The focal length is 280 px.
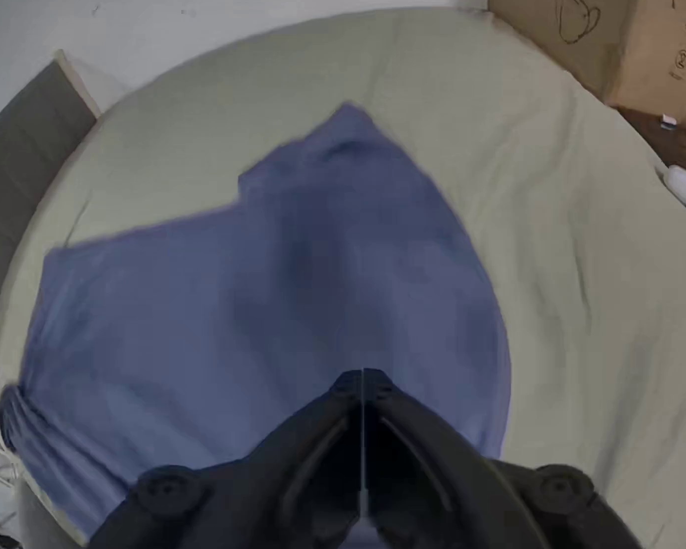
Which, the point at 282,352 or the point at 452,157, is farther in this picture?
the point at 452,157

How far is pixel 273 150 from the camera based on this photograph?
29.6cm

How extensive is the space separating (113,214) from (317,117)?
337 millimetres

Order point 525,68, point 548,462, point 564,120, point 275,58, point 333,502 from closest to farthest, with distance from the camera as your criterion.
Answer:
1. point 333,502
2. point 548,462
3. point 564,120
4. point 525,68
5. point 275,58

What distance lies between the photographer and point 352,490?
0.260 feet

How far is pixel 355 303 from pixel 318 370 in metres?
0.05

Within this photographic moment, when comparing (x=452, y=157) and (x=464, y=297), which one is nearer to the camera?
(x=464, y=297)

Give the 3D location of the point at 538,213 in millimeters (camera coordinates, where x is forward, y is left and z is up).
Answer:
(199, -168, 51)

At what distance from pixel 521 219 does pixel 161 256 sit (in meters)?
0.35

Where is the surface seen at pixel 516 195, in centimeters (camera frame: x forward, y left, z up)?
(21.1, -15.4, 6.9)

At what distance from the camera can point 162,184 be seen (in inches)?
12.86

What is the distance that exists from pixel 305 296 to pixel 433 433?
14.7 centimetres

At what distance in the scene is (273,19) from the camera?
0.60 m

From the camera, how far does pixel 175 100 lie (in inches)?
19.08

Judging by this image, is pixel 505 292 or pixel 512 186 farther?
pixel 512 186

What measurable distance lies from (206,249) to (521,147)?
13.03 inches

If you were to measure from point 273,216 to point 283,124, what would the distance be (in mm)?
159

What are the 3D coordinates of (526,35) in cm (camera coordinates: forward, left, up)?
(38.8, -41.4, 54.2)

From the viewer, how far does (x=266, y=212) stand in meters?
0.25

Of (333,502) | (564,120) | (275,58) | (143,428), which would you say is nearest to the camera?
(333,502)

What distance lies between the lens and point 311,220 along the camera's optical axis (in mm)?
231

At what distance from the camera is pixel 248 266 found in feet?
0.74

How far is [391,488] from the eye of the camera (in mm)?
72
